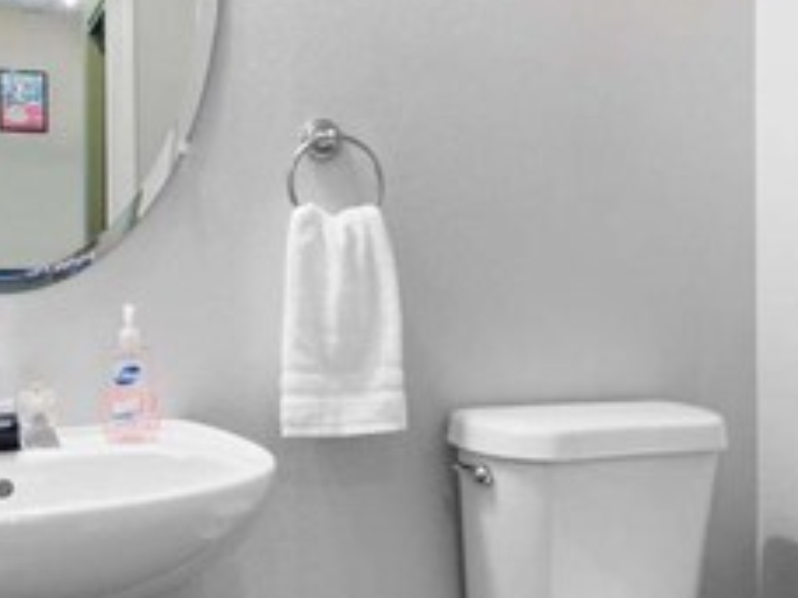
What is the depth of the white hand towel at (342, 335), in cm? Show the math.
Edge pixels: (346, 207), (345, 438)
Real size ≈ 34.7 cm
Size in the image = √((346 − 345)² + (438 − 207)²) = 231 px
Focal length ≈ 980 px
Depth = focal length × real size ÷ size in the image = 980 × 34.7 ÷ 231 = 147.2 cm
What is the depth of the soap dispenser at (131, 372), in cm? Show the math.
Edge pixels: (127, 303), (132, 441)
Real size ≈ 19.3 cm
Size in the image = √((132 − 127)² + (441 − 303)²) = 138 px
Depth = focal length × real size ÷ size in the image = 980 × 19.3 ÷ 138 = 137.1 cm
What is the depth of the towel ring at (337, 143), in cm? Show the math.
Edge pixels: (285, 174), (386, 174)
Real size ≈ 16.0 cm
Size in the image = 386 − 285 = 101 px
Depth = focal length × real size ÷ size in the image = 980 × 16.0 ÷ 101 = 155.2 cm
